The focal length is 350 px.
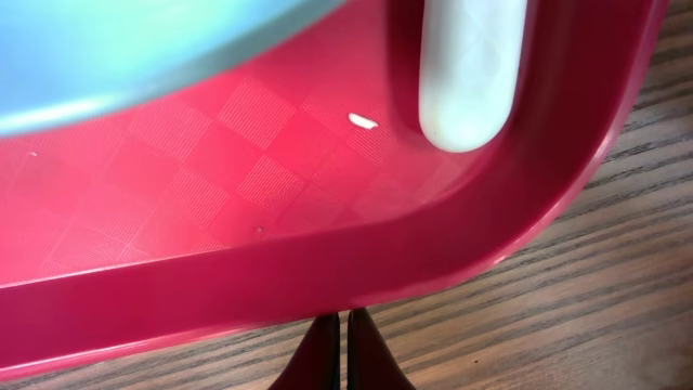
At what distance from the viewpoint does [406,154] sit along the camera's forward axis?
9.0cm

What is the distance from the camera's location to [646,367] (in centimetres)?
16.7

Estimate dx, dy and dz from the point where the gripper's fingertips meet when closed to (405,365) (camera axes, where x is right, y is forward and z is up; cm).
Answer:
(2.3, 3.5, -2.9)

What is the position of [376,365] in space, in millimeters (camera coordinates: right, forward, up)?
(5, 62, -30)

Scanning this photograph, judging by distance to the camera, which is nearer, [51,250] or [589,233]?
[51,250]

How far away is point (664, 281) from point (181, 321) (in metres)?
0.175

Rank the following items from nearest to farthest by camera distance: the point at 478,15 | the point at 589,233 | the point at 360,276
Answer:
the point at 478,15
the point at 360,276
the point at 589,233

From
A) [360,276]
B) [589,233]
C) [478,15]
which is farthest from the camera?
[589,233]

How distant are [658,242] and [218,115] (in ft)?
0.510

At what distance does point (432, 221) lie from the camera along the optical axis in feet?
0.317

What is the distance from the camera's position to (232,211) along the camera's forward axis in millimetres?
89

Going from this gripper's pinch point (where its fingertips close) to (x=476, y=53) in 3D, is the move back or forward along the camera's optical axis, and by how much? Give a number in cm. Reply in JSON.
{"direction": "back", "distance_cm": 2.4}

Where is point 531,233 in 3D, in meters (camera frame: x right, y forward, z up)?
(0.045, 0.085, -0.009)

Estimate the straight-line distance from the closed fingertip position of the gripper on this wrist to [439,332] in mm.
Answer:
48

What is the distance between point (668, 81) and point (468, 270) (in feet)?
0.255

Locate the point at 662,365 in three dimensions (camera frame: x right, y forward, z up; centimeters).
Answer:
(15.2, 16.9, -8.2)

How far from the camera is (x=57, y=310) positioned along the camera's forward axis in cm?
8.5

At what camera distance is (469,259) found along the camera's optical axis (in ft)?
0.292

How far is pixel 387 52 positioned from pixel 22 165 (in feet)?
0.276

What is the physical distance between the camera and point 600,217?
0.379 ft

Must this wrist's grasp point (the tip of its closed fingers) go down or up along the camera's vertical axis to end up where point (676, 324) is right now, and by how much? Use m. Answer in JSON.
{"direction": "down", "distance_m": 0.023}

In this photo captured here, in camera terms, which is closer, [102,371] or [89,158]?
[89,158]

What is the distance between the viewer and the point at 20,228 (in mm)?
82

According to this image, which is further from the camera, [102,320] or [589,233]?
[589,233]

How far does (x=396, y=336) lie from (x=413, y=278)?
0.043 meters

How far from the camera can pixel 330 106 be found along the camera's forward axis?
8.2 centimetres

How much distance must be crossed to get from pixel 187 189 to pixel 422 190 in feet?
0.197
